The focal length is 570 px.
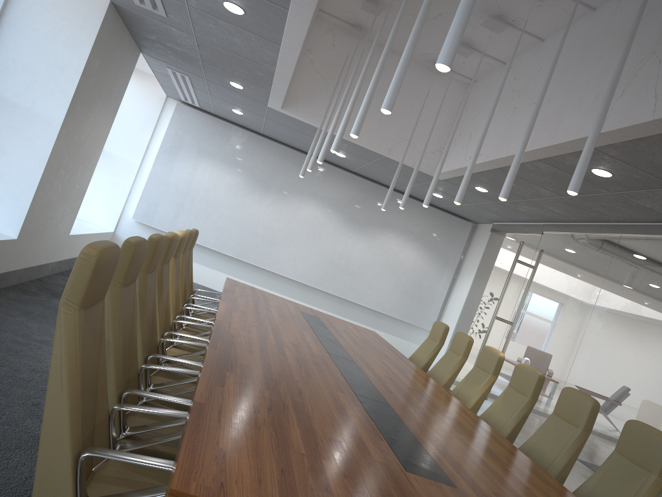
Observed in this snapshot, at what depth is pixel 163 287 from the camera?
4689 mm

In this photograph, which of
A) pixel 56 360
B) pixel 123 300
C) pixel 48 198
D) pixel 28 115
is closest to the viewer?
pixel 56 360

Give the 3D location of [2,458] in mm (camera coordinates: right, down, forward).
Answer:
(-1811, 1158, 3165)

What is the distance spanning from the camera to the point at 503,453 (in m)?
3.74

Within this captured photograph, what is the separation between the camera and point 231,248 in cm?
1157

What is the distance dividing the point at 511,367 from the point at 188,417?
296 inches

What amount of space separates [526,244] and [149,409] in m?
8.45

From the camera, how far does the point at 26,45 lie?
6391 millimetres

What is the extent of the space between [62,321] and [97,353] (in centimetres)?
40

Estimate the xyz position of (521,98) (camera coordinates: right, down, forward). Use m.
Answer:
(2.26, -1.78, 6.80)

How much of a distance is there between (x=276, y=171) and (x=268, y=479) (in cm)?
998

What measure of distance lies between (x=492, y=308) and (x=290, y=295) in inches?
162

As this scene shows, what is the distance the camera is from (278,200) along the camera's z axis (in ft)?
38.3

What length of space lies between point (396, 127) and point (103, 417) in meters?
7.13

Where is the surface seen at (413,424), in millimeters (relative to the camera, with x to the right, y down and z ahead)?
(515, 1101, 3582)

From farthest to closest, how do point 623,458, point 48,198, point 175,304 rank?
point 48,198, point 175,304, point 623,458

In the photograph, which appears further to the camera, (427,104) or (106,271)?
(427,104)

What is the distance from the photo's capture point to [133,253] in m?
3.00

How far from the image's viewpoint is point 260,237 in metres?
11.6

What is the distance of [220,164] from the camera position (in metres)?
11.5

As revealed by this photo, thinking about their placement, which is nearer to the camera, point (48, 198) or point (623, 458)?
point (623, 458)

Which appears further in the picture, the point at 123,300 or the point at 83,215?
the point at 83,215

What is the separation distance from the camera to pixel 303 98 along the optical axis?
8683 millimetres
